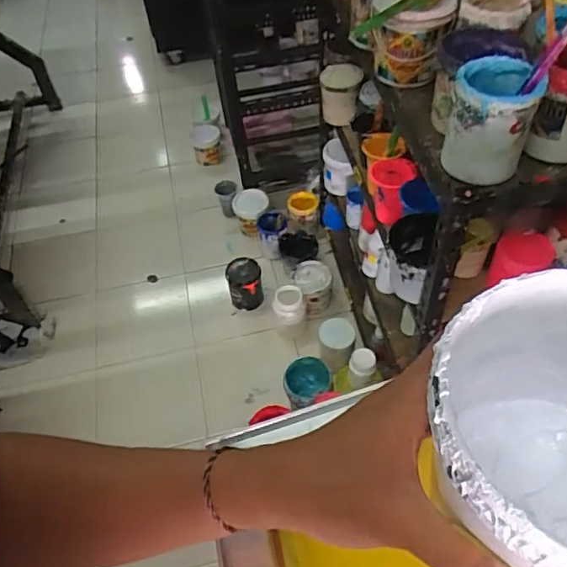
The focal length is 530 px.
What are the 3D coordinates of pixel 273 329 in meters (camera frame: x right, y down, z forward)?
(-0.029, 0.137, 1.623)

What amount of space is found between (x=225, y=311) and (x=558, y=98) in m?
1.195

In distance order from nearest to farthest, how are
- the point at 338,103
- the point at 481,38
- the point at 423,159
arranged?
1. the point at 481,38
2. the point at 423,159
3. the point at 338,103

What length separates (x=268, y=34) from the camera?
2.153 meters

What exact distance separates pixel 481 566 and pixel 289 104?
59.99 inches

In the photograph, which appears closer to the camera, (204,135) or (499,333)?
(499,333)

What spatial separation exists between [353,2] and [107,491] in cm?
83.1

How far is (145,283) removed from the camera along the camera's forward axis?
177.6cm

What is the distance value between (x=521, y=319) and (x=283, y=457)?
14.4 centimetres

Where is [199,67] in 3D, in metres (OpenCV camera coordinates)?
(-0.428, -1.104, 2.677)

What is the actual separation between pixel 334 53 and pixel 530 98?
71.3 cm

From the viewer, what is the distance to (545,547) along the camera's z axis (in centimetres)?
17.9

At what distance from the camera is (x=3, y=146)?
221.2 centimetres

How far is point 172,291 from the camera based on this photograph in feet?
5.726

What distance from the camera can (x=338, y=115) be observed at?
4.200ft

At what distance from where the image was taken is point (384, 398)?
279 millimetres

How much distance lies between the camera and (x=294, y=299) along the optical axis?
1.514 meters

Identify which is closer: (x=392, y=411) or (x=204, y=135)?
(x=392, y=411)

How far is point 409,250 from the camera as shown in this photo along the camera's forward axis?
0.993 metres

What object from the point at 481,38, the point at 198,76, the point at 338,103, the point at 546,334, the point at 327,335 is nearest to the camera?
the point at 546,334

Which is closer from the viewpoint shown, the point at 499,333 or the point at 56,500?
the point at 499,333

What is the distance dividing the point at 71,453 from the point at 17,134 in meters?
2.265

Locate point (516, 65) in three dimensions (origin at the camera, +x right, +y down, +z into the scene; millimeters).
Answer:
(286, -269, 645)
